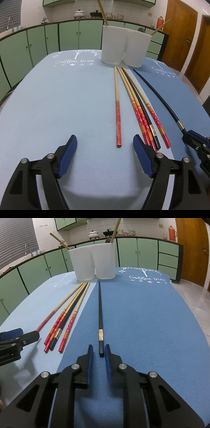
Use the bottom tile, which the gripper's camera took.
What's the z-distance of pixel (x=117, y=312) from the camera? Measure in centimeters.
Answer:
I'd estimate 18.1 centimeters.
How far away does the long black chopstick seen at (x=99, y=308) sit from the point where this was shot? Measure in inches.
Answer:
The camera is 7.4 inches from the long black chopstick seen at (x=99, y=308).
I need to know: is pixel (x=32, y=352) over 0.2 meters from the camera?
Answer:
no
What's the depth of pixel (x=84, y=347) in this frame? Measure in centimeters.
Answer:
I'd say 13.4 centimeters.
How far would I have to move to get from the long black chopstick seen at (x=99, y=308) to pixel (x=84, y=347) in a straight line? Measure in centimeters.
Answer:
8.4 centimeters
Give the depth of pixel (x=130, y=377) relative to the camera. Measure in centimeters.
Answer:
About 6.4 centimeters.
